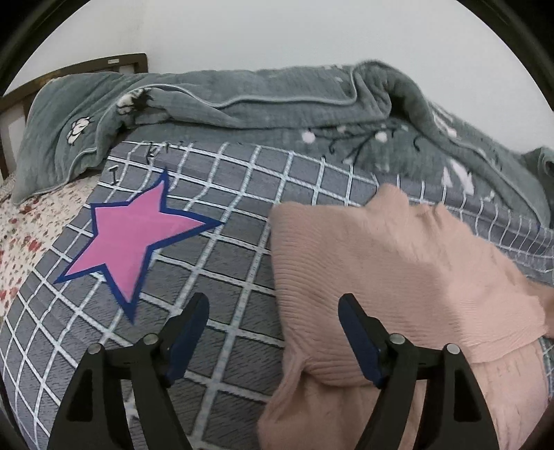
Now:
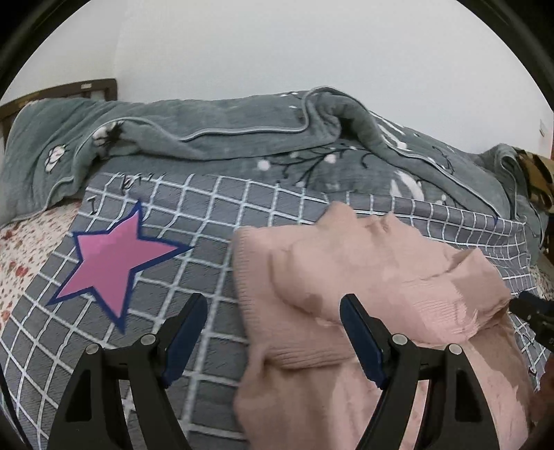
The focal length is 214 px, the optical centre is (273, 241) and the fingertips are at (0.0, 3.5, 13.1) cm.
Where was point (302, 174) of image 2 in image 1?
[350, 151]
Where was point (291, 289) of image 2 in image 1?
[335, 283]
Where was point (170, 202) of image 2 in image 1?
[200, 172]
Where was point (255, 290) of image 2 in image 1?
[294, 281]
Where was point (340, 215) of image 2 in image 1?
[391, 200]
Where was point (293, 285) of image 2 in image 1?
[338, 278]
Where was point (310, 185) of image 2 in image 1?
[359, 164]
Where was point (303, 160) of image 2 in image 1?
[351, 136]
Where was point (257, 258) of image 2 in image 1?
[298, 241]
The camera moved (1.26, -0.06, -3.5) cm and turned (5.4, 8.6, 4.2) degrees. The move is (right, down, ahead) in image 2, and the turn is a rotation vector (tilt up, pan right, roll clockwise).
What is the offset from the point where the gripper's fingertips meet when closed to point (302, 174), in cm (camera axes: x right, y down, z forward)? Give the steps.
In image 1: (350, 151)
Lens distortion: too large to triangulate
Depth by eye ≈ 33.6 cm
Right of the camera ≈ 4.7 cm
Down from the camera ≈ -11.0 cm
Offset = (right, down, depth) - fingertips = (4.7, -11.0, 33.6) - (0.0, 3.5, 13.1) = (4.7, -14.5, 20.5) cm
Would the fingertips close on that exact spot? no
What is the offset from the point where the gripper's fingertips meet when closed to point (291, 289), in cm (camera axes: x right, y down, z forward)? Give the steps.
In image 1: (335, 283)
Lens distortion: too large to triangulate
Depth by eye ≈ 16.7 cm
Right of the camera ≈ 1.4 cm
Down from the camera ≈ 3.9 cm
Offset = (right, down, depth) - fingertips = (1.4, 3.9, 16.7) - (0.0, 3.5, 13.1) = (1.4, 0.4, 3.6) cm
Would the fingertips close on that exact spot? no
